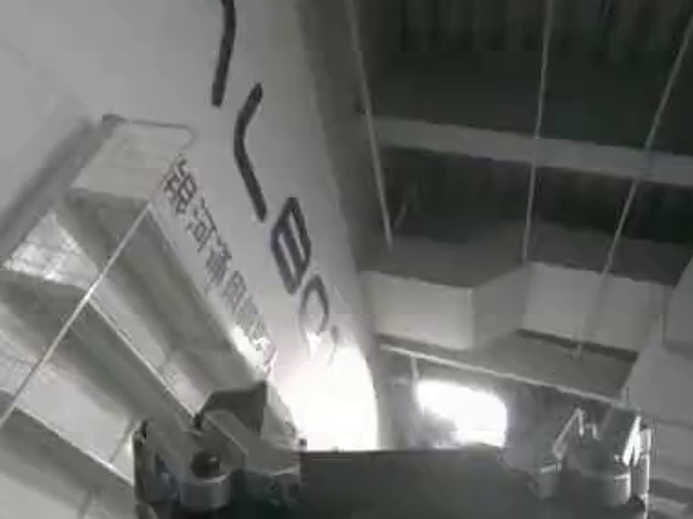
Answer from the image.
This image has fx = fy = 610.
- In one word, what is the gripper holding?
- Nothing
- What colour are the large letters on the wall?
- Black or dark grey
- distance camera pixel 127,176
- About 2.02 m.
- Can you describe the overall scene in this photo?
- This is a tilted, grainy black-and-white view of an indoor space, with a pale wall carrying large dark lettering and smaller Chinese characters. An overhead area with beams and thin hanging lines or rods is on the right, and there are shelf-like structures on the left. Two bright patches of light glare near the bottom, where parts of a dark gripper are visible.
